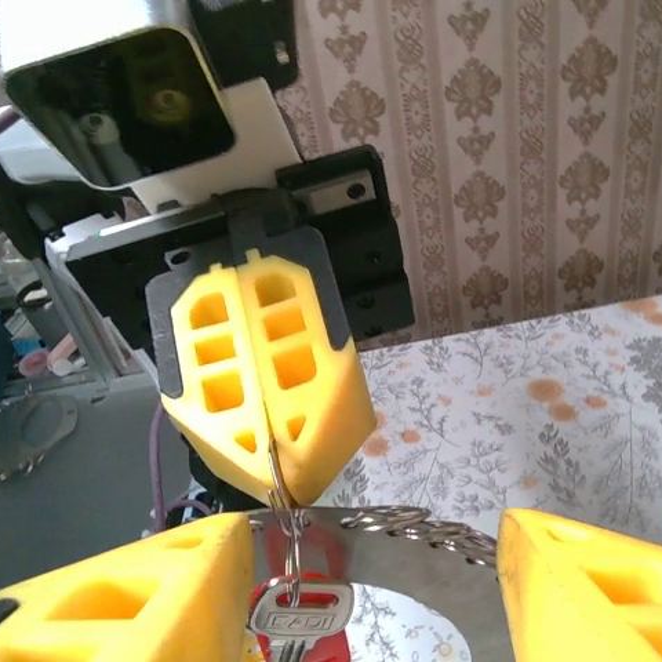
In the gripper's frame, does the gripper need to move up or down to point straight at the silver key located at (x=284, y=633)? down
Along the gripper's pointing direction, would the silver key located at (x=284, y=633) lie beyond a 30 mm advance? nope
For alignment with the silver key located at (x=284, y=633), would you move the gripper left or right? left
